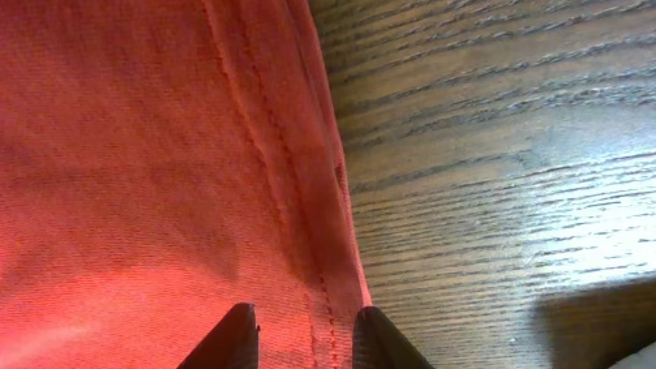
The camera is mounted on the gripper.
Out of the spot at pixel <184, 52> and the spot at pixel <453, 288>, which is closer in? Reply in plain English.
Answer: Of the spot at pixel <184, 52> and the spot at pixel <453, 288>, nearest the camera position is the spot at pixel <184, 52>.
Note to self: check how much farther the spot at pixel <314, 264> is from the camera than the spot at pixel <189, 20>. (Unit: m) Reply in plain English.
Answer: The spot at pixel <314, 264> sits deeper in the scene than the spot at pixel <189, 20>, by 0.021 metres.
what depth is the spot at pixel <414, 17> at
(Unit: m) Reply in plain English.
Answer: Relative to the camera, the spot at pixel <414, 17> sits at a depth of 0.084 metres.
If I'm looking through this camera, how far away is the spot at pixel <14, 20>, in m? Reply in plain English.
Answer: The estimated depth of the spot at pixel <14, 20> from the camera is 0.085 metres.
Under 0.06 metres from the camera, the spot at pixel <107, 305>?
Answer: No.
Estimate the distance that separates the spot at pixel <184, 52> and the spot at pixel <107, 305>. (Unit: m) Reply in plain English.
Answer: The spot at pixel <107, 305> lies at a distance from the spot at pixel <184, 52> of about 0.076 metres.
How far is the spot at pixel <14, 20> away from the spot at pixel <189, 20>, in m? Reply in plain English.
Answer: A string stretched from the spot at pixel <14, 20> to the spot at pixel <189, 20> would measure 0.039 metres.
